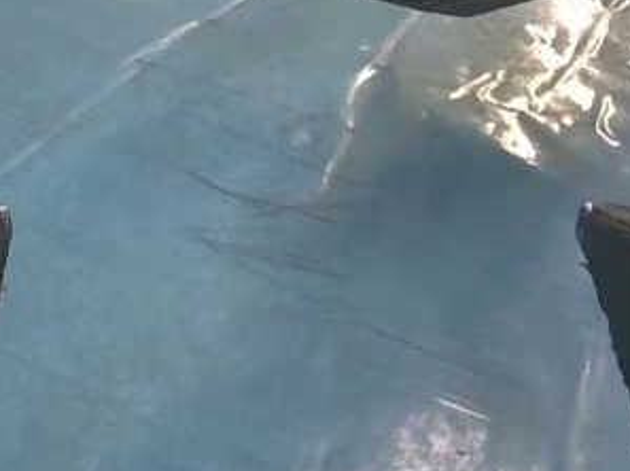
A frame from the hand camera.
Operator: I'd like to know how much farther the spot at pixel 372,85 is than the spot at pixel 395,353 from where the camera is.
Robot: 0.083 meters
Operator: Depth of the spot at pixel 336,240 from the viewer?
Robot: 0.203 meters
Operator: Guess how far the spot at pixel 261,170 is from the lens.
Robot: 0.221 meters
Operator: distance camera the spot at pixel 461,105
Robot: 0.261 meters
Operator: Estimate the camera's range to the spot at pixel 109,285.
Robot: 0.183 meters
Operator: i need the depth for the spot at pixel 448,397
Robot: 0.172 meters
